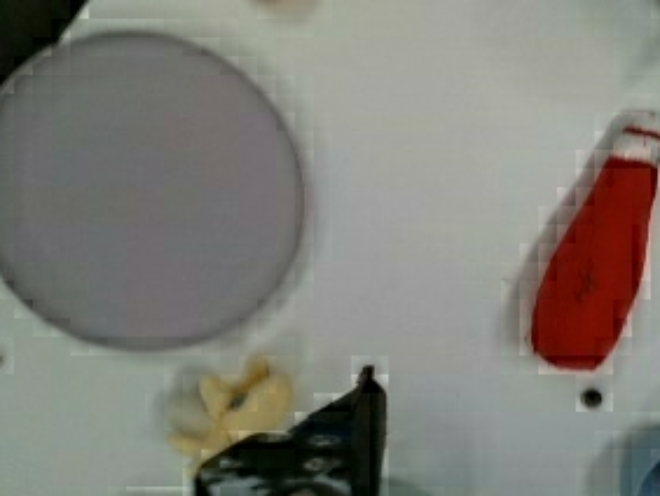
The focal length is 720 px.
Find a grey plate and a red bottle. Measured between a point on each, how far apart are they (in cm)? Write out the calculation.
Grey plate: at (141, 190), depth ≈ 52.8 cm
Red bottle: at (588, 286), depth ≈ 52.0 cm
Difference across the image ≈ 33.1 cm
Depth difference = 52.8 - 52.0 = 0.8 cm
Total distance = √(difference across the image² + depth difference²) = √(33.1² + 0.8²) = 33.1 cm
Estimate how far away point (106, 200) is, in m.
0.525
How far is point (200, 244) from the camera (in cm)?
53.3
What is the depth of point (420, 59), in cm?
54.4
